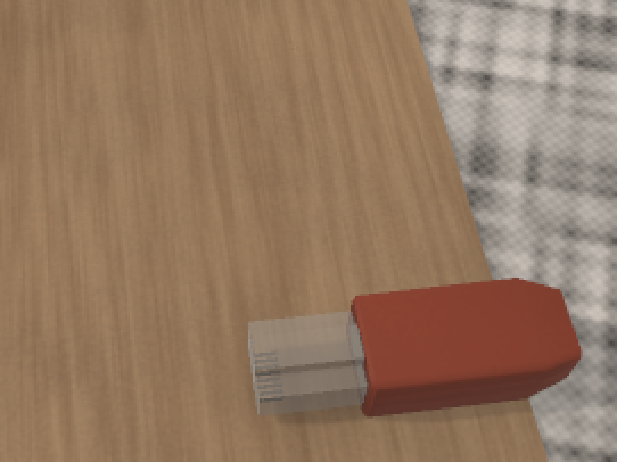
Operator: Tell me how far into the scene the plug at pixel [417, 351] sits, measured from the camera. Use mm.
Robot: 130 mm
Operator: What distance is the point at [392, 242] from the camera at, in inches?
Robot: 6.0 in
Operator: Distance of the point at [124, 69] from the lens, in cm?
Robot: 16.9 cm
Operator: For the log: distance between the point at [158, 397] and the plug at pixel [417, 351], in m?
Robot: 0.038 m
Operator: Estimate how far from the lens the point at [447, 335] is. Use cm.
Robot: 13.1 cm
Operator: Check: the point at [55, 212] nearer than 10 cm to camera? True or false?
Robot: false
